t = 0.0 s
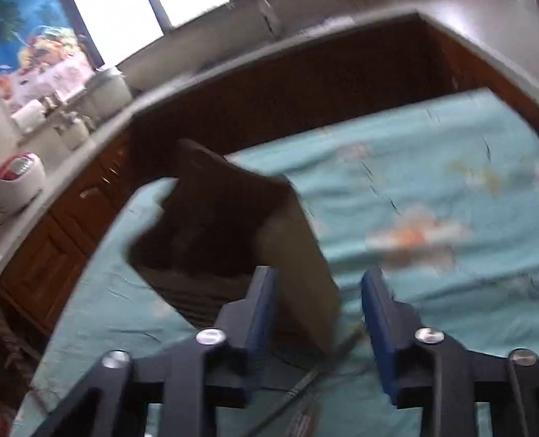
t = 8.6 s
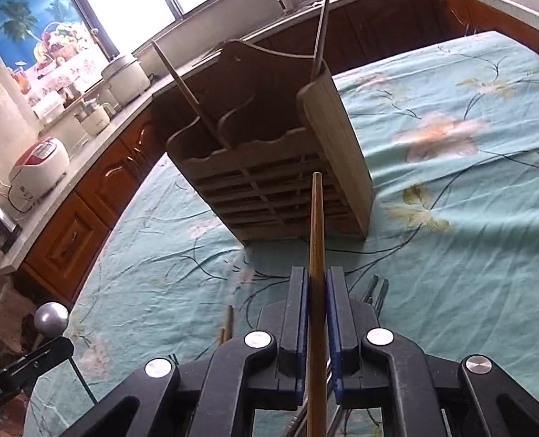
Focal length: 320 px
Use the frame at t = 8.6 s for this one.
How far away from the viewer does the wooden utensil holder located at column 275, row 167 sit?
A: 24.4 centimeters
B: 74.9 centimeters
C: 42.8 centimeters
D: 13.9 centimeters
A: 24.4 centimeters
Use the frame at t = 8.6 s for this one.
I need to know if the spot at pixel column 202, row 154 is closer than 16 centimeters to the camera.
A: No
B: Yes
A: No
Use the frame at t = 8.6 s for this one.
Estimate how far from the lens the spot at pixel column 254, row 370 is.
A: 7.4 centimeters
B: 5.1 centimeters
A: 7.4 centimeters
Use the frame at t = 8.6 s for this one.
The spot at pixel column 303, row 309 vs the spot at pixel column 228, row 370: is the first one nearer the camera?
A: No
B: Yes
A: No
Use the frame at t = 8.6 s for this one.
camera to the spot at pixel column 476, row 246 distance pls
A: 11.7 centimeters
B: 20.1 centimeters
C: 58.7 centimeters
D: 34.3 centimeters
B: 20.1 centimeters
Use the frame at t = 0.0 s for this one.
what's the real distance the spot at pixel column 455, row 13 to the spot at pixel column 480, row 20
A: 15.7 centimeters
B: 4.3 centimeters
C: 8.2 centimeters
A: 15.7 centimeters
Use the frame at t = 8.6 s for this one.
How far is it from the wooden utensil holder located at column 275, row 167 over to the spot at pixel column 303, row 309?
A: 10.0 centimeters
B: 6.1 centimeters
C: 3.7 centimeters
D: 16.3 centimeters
D: 16.3 centimeters
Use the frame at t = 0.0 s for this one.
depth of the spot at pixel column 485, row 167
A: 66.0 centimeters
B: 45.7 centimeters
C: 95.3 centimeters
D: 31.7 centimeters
D: 31.7 centimeters
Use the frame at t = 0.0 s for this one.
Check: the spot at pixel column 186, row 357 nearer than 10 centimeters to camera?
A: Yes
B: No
A: Yes
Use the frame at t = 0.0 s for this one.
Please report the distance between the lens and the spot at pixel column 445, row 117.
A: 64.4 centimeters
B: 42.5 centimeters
B: 42.5 centimeters
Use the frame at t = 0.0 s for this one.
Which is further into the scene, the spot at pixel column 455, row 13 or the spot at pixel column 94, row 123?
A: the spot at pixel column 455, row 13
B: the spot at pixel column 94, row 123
B: the spot at pixel column 94, row 123
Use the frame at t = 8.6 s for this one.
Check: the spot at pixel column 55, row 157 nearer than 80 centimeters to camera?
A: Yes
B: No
B: No
